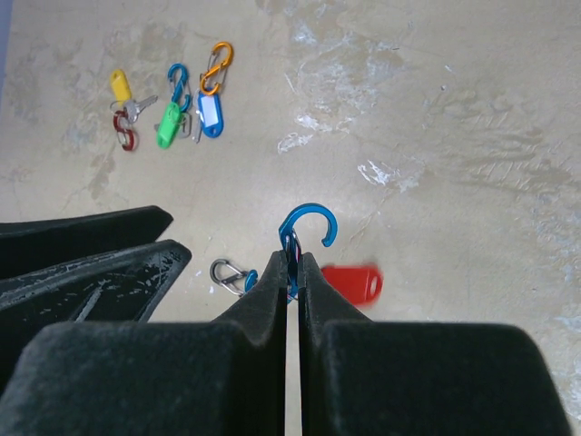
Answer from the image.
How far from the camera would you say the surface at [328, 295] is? approx. 97 mm
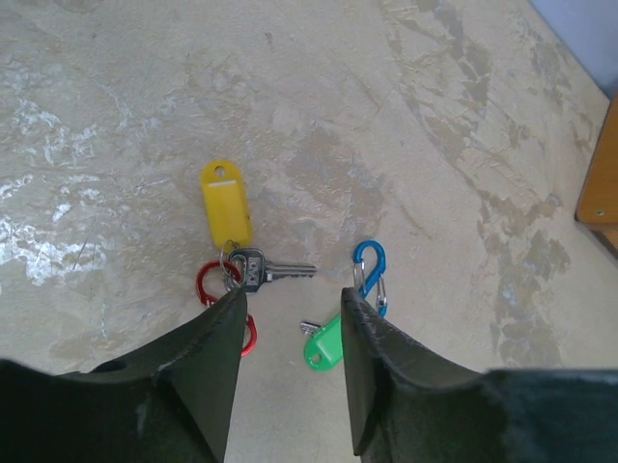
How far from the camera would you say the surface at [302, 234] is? approx. 217 mm
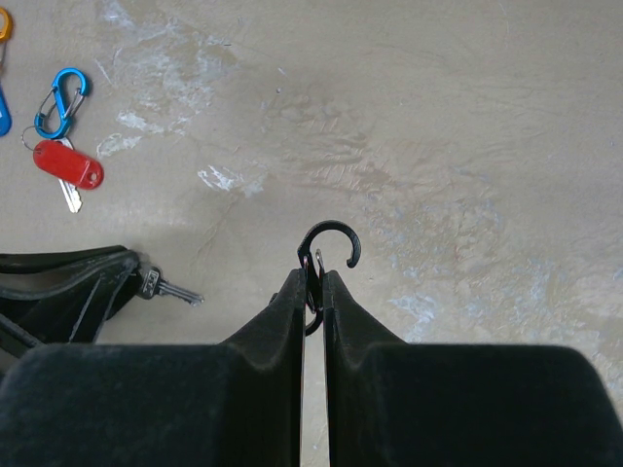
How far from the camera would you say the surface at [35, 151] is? approx. 259 mm
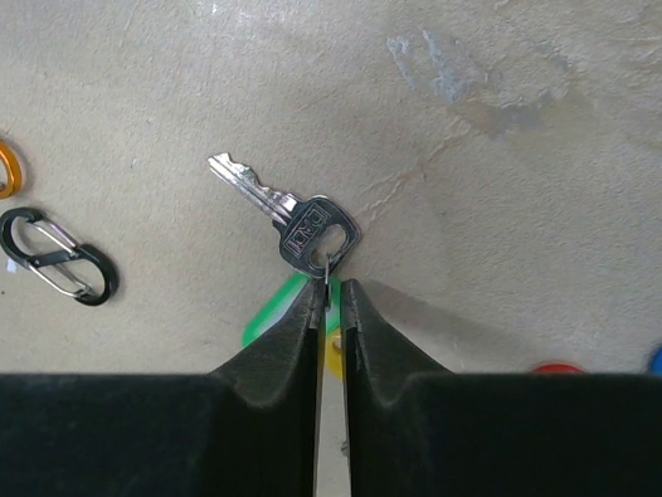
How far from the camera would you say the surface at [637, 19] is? approx. 113 mm
